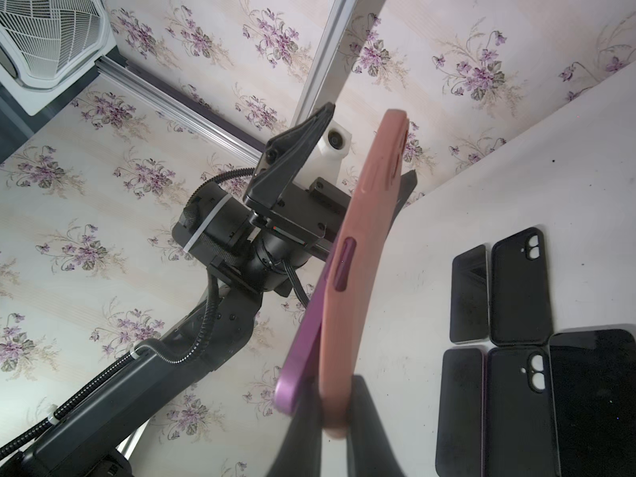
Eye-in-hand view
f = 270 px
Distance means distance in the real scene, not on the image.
Prompt: Measure the straight-line distance from the spot at pixel [566, 200] to the spot at pixel [507, 49].
Response: 260 millimetres

Prompt: dist the spot at pixel [194, 275] to the spot at pixel [141, 228]?
Response: 177 millimetres

Prompt: distance between the spot at pixel [249, 417] and the spot at pixel [603, 383]?
Response: 703 millimetres

Prompt: In this picture, how far from the camera is the spot at pixel [507, 49]?
Response: 422 millimetres

Prompt: From the camera's viewpoint, is the spot at pixel [194, 275] closer in than the spot at pixel [603, 383]? Return a boolean.
Response: False

Prompt: What's the camera depth reading for the spot at pixel [249, 417]?
Response: 693 millimetres

